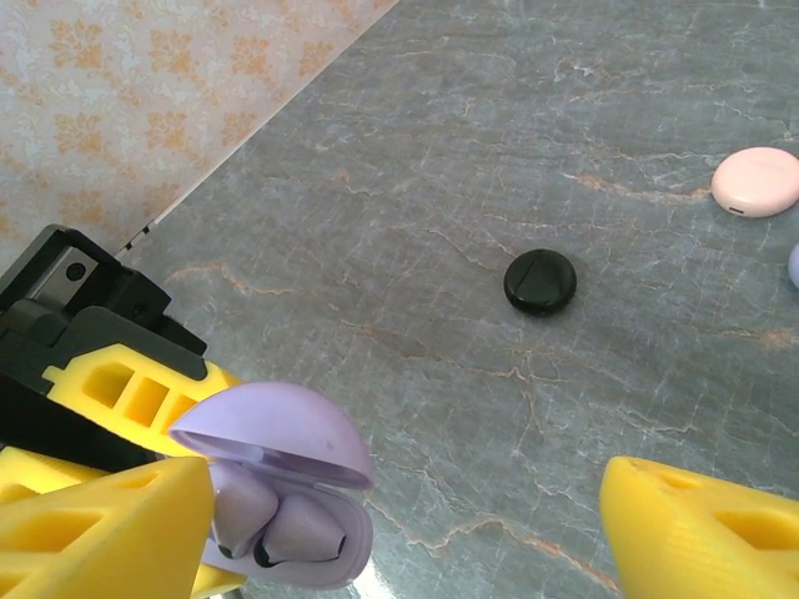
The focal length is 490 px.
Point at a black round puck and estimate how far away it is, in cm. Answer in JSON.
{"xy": [541, 281], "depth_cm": 33.3}
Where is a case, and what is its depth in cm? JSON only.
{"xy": [300, 568], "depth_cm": 10.3}
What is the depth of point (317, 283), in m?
0.437
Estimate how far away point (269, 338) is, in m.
0.430
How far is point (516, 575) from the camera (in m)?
0.275
